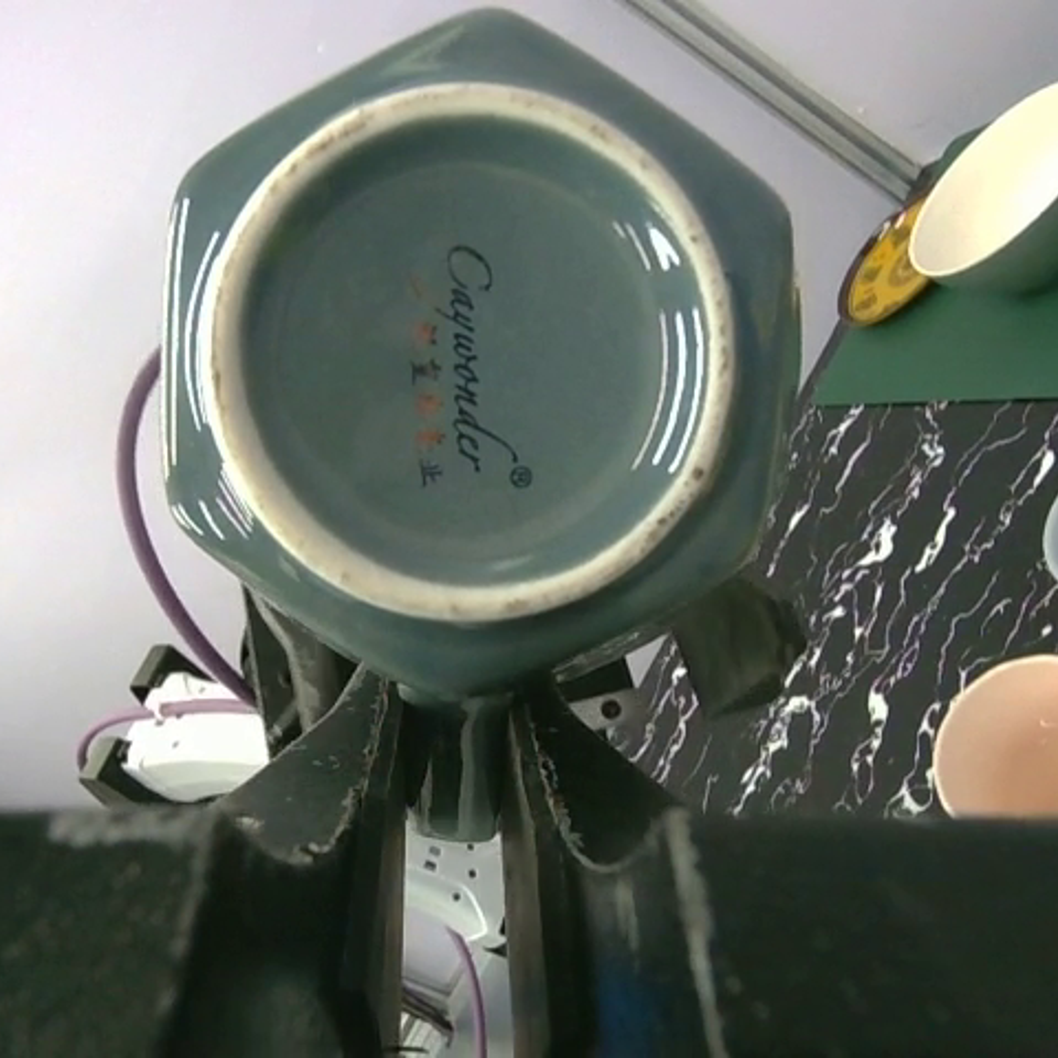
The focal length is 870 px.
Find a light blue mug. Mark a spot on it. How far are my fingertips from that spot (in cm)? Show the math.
Where the fingertips would meet: at (457, 651), depth ≈ 14.9 cm
Light blue mug: at (481, 303), depth ≈ 7.8 cm
Ahead = object depth − fingertip depth = 7.8 − 14.9 = -7.1 cm
Right of the fingertips ≈ 0.3 cm
Down from the fingertips ≈ -4.1 cm
Straight-line distance = √(ahead² + right² + down²) = √((-7.1)² + 0.3² + (-4.1)²) = 8.2 cm
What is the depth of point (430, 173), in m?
0.075
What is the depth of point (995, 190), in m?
0.660
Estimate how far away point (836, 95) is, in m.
0.869
